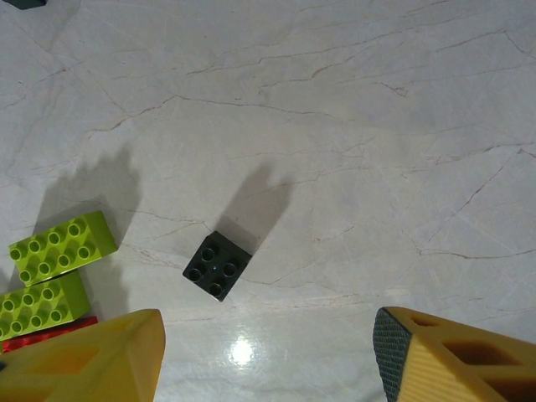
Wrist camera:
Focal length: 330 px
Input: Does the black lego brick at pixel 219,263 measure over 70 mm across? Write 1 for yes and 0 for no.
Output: 0
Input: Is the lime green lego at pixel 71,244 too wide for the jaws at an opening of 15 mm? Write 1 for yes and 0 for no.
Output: 1
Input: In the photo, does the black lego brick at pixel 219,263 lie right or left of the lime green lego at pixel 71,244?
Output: right
